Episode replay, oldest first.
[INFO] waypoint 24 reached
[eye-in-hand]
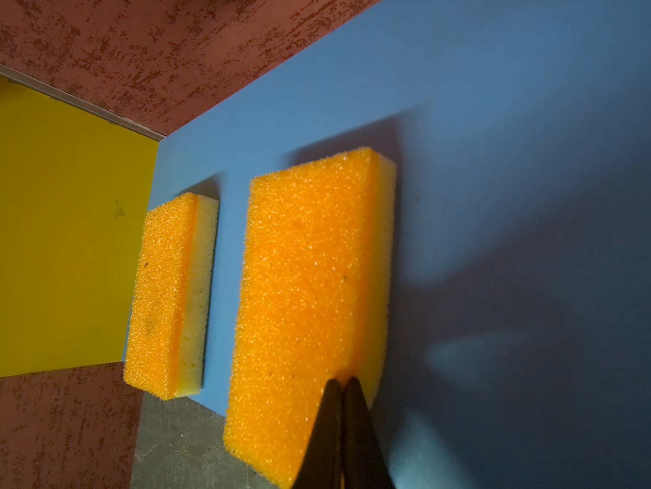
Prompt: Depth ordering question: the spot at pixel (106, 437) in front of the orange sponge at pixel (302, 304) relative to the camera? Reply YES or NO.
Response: NO

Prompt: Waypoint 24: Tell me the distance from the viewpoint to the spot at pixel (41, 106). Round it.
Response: 9 inches

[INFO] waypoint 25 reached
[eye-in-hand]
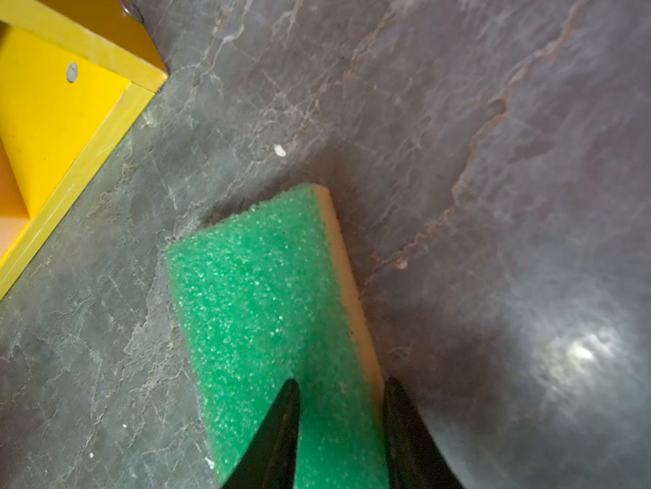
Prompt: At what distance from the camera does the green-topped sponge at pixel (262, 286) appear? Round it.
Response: 4 inches

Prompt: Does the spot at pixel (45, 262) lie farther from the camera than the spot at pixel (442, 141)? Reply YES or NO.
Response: YES

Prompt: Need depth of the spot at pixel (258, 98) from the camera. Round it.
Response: 5 inches

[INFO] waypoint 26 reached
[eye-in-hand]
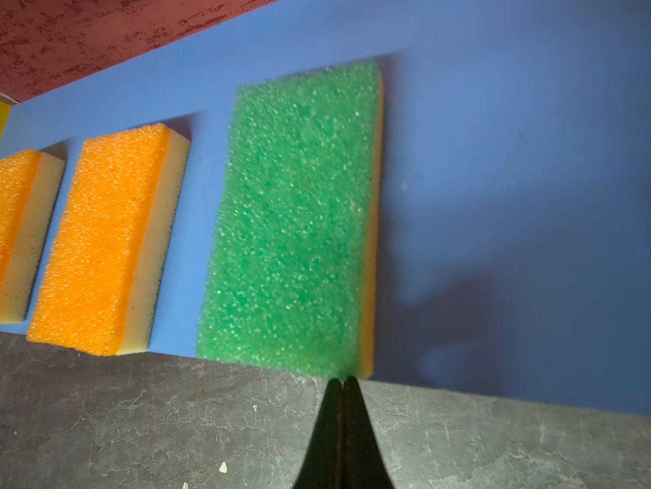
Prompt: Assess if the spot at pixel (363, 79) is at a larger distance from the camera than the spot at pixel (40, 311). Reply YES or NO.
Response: NO

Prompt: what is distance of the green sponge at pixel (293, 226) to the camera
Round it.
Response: 4 inches

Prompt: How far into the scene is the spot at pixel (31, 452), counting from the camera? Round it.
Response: 15 inches

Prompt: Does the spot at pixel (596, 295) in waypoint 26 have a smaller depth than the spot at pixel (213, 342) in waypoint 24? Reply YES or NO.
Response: YES

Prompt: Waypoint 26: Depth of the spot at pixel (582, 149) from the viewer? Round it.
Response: 4 inches

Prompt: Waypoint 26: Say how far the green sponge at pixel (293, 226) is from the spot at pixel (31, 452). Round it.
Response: 21 inches

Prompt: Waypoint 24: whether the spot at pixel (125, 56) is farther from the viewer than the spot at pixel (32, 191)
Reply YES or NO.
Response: YES

